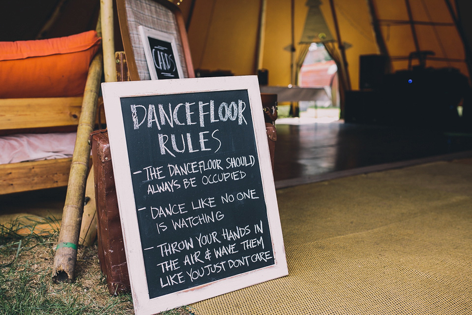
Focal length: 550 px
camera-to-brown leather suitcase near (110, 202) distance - 1.90 m
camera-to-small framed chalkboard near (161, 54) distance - 2.44 m
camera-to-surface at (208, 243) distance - 1.92 m
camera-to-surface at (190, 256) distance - 1.88 m
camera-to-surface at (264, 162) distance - 2.03 m
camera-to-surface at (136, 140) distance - 1.84 m
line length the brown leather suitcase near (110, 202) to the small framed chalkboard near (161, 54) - 0.82 m
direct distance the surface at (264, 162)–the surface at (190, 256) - 0.44 m
